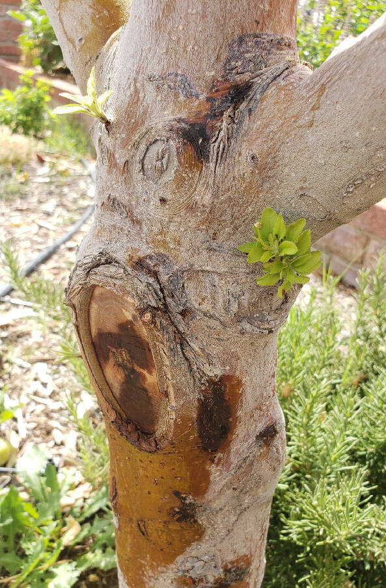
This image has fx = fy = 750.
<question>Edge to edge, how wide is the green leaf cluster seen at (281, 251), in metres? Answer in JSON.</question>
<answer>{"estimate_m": 0.048}</answer>
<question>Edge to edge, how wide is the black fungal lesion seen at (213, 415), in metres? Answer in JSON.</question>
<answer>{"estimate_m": 0.023}</answer>
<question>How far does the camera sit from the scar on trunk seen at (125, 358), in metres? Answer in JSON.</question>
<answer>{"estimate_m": 0.527}</answer>
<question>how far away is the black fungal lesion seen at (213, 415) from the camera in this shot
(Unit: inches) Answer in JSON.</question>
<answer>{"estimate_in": 20.6}</answer>
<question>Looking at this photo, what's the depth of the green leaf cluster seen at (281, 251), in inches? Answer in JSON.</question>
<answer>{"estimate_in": 17.8}</answer>
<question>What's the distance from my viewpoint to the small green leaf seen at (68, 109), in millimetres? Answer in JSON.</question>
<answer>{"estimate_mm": 454}</answer>
